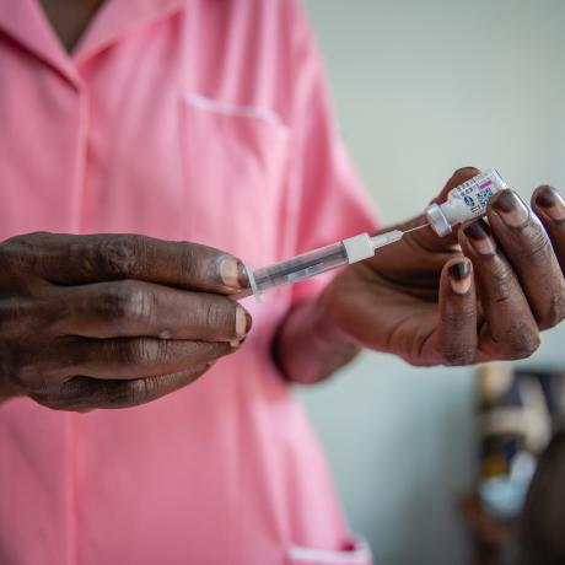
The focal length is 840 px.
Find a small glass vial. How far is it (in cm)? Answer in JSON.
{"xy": [464, 202], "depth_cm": 37.2}
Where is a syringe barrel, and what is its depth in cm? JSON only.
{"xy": [300, 268], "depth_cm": 39.4}
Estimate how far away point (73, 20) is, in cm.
45.3
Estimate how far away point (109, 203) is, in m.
0.435
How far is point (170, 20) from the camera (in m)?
0.477
